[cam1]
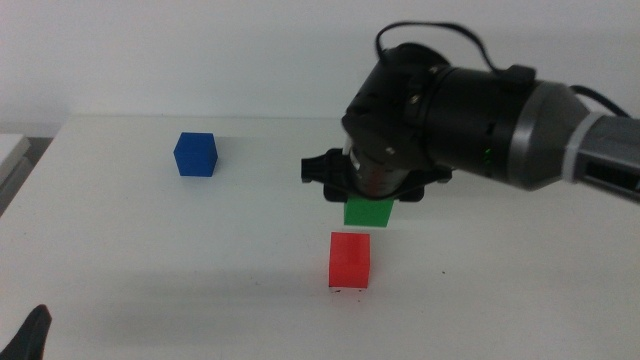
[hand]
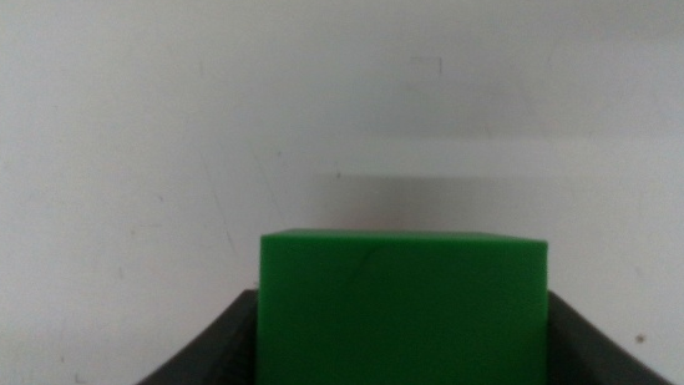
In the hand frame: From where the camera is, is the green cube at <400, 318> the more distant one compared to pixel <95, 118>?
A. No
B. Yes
A
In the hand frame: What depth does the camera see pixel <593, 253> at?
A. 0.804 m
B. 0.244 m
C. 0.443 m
B
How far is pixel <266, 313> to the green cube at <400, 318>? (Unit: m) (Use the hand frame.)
0.023 m.
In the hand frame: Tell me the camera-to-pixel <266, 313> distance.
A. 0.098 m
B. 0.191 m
A
